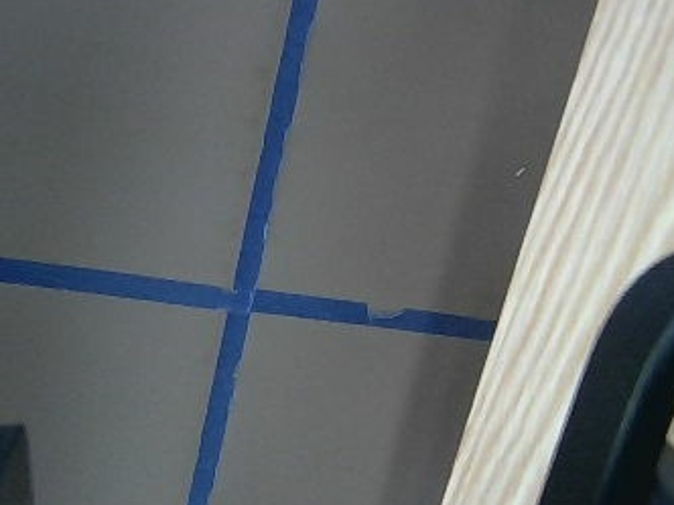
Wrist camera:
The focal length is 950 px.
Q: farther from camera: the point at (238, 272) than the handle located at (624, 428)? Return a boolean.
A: True
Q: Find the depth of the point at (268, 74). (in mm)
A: 360 millimetres
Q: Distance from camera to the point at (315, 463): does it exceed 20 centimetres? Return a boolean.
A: True
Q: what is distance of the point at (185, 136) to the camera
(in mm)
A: 358 millimetres
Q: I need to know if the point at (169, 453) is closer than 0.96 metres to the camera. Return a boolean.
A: True
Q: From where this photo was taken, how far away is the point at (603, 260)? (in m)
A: 0.262 metres
